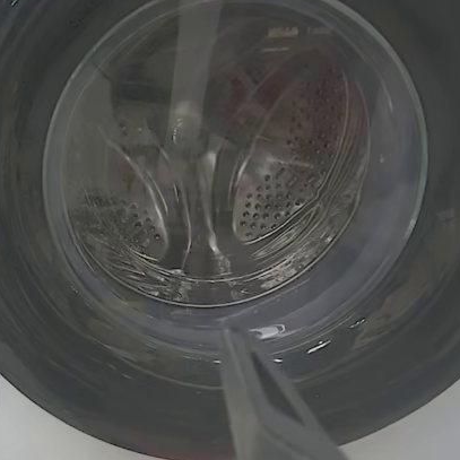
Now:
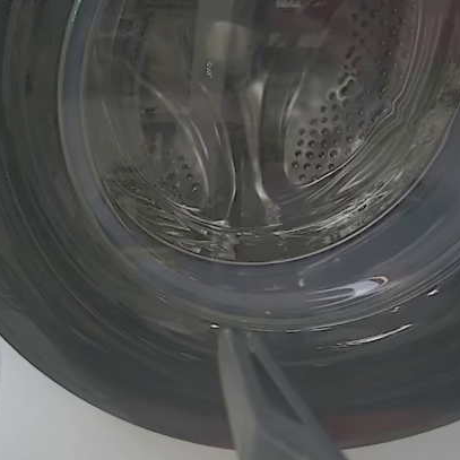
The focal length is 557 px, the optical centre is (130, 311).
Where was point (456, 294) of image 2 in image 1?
[354, 334]
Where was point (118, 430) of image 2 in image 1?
[78, 443]
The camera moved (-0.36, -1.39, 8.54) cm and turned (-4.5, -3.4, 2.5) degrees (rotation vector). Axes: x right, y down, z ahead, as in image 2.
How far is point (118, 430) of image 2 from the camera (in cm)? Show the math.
Match in image 1: (78, 443)
Lens distortion: small
With the camera's turn undone = (78, 443) rotated by (4.5, 3.4, -2.5) degrees = (116, 399)
Disparity in y = 399 - 430 = -31 px
Pixels from centre = 399 - 311 = 88 px
Depth = (focal length * move down - pixels from centre * move ahead) / disparity = (557 * (-1.39) - 88 * 8.54) / (-31) = (-774.23 - 751.52) / (-31) = -1525.75 / (-31) = 49.2 cm
